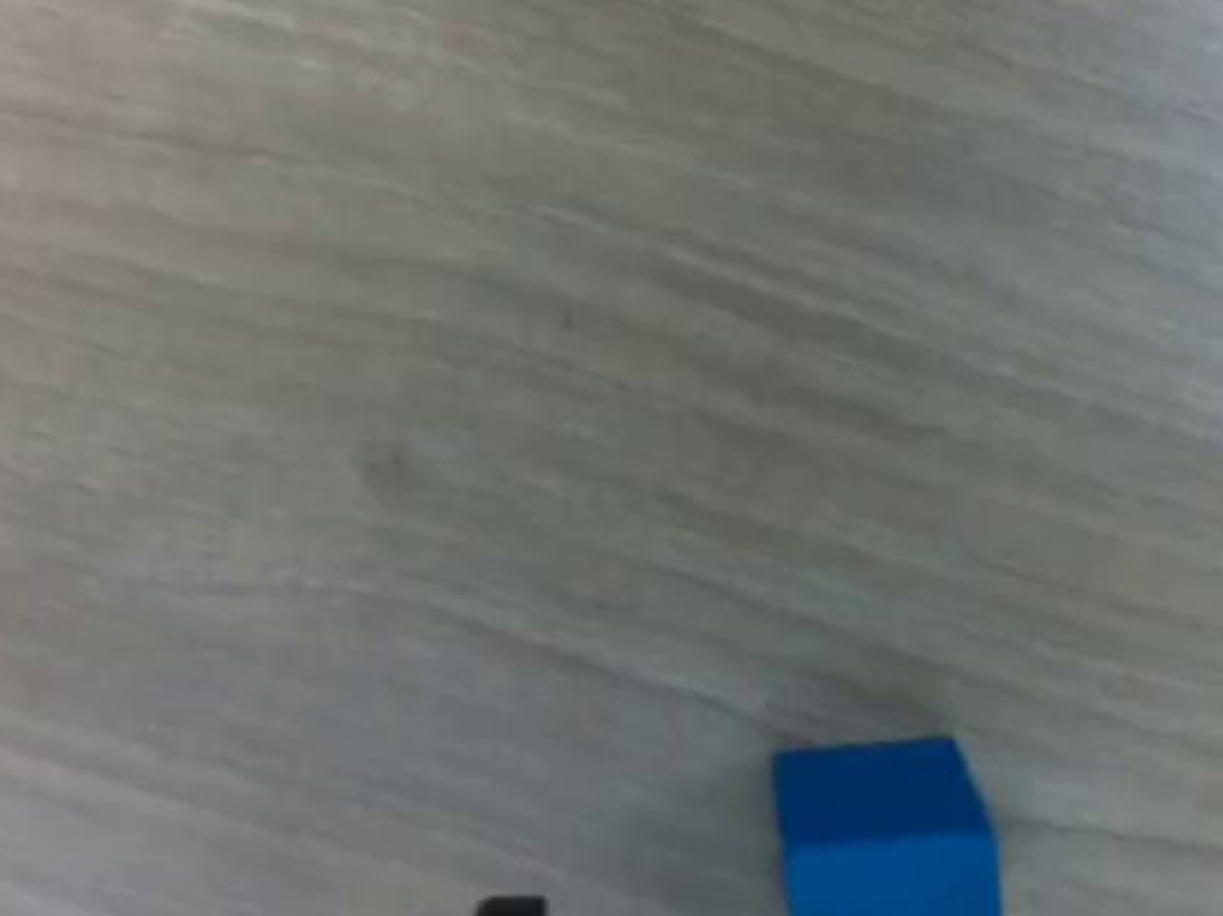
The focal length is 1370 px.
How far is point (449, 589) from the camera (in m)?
0.18
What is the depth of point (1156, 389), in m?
0.17
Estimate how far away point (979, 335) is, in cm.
17.3
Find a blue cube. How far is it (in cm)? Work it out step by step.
Location: (889, 838)
Edges: (787, 879), (998, 861)
Size in the image = √((998 - 787)² + (879 - 861)²) = 212 px
Actual size ≈ 2.5 cm
Distance from the camera = focal length × actual size / size in the image = 1370 × 2.5 / 212 = 16.2 cm
